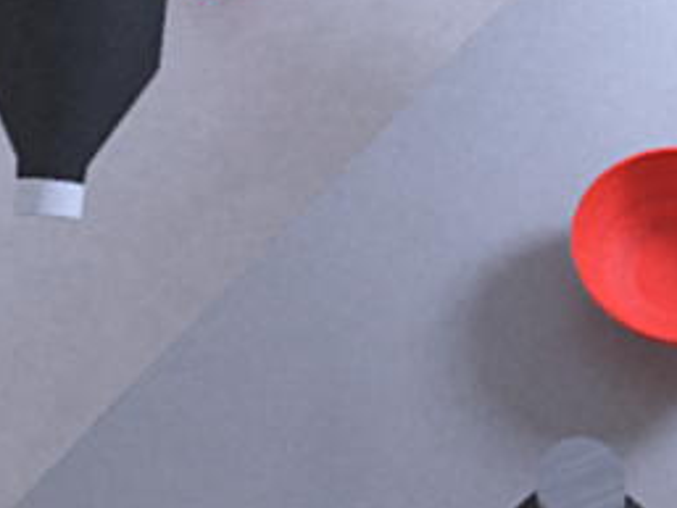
i need the depth for the spot at (x=617, y=225)
Use cm. Return JSON.
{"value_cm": 70.3}
distance from camera to the spot at (x=649, y=182)? Use cm. Return JSON.
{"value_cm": 70.0}
How far away does the spot at (x=82, y=443) sit from the point where this was shot? Use cm. Return JSON.
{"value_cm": 72.2}
What's the camera's distance to the spot at (x=607, y=335)? Use cm. Return JSON.
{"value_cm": 67.9}
Compare the spot at (x=312, y=435) with the spot at (x=630, y=22): which one is closer to the camera? Return JSON.
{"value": "spot at (x=312, y=435)"}
